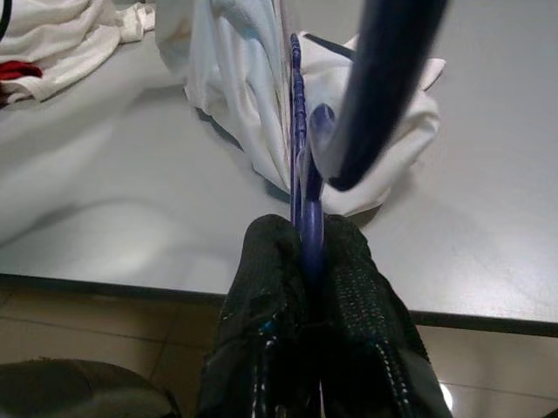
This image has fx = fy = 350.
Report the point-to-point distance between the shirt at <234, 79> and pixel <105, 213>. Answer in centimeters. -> 14.4 centimeters
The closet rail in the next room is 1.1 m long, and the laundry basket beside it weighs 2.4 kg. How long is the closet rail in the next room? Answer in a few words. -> 1.1 m long
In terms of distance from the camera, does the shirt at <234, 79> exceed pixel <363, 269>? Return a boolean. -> true
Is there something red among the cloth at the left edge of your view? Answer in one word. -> Yes
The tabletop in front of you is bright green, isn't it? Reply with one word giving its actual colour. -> Grey
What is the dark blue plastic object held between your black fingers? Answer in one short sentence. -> It looks like a clothes hanger.
